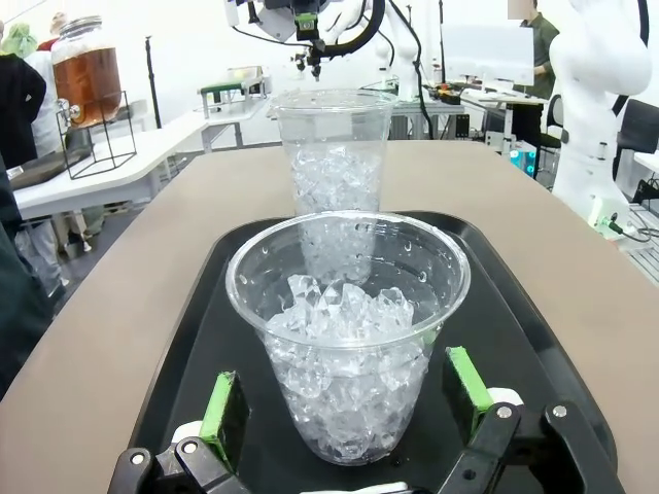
Q: depth from camera for point x=213, y=403
In m, please. Return JSON.
A: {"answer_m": 0.118}
Q: camera to point x=49, y=463 longer than camera to point x=504, y=108? Return JSON.
A: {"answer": false}
Q: point x=309, y=25 further than 0.9 m from cam
Return JSON.
A: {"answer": false}
Q: From the viewpoint of this shot, is point x=614, y=307 under 0.1 m away? Return JSON.
A: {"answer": false}
